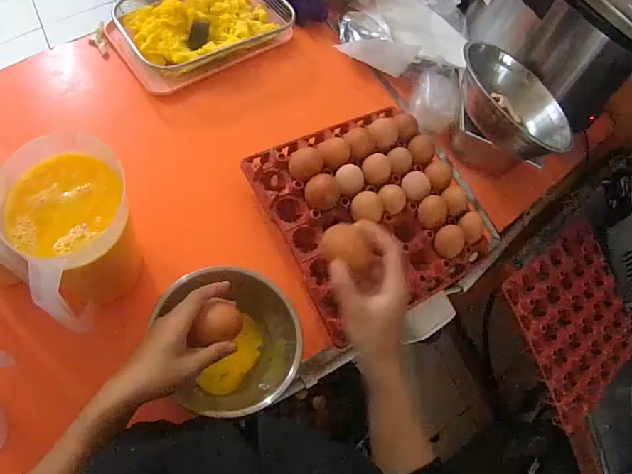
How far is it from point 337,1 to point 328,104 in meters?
0.280

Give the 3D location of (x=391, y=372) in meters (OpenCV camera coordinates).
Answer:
(0.079, 0.131, 0.413)

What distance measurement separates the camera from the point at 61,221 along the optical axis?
355 millimetres

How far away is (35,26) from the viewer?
1613mm

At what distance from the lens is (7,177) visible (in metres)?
0.350

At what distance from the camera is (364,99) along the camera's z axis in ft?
2.325

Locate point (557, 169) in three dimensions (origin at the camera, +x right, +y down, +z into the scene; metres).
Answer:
(0.543, -0.136, 0.854)

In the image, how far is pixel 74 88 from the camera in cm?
141.8

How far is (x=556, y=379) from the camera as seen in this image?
636 mm

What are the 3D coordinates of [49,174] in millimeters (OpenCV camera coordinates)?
(-257, -61, 366)

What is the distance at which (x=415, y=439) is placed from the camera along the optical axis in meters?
0.426

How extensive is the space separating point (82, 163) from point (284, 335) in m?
0.311

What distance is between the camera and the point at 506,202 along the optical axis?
0.780 m

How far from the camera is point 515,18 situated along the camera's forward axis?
0.709 metres
